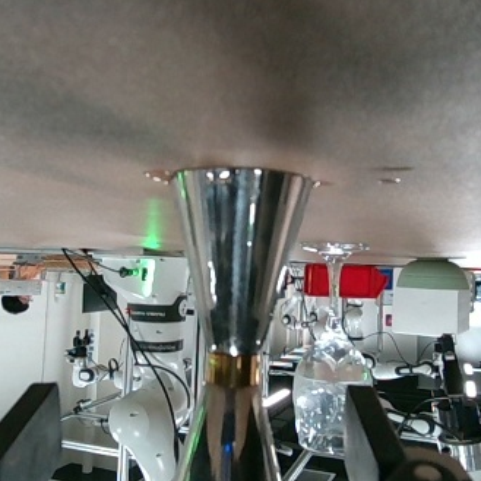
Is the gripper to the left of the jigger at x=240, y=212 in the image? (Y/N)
Y

